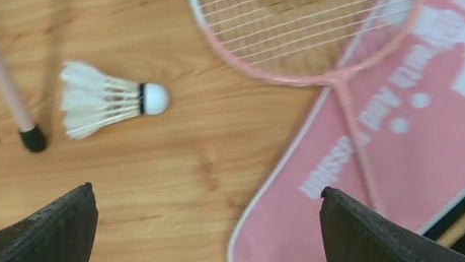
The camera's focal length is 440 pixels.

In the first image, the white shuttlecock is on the left.
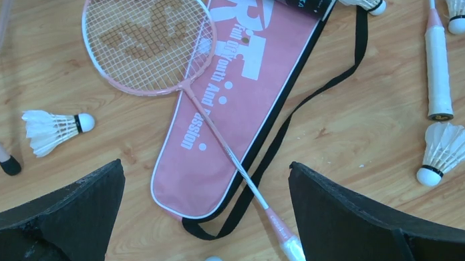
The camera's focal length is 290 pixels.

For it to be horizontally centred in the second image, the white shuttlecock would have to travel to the left.
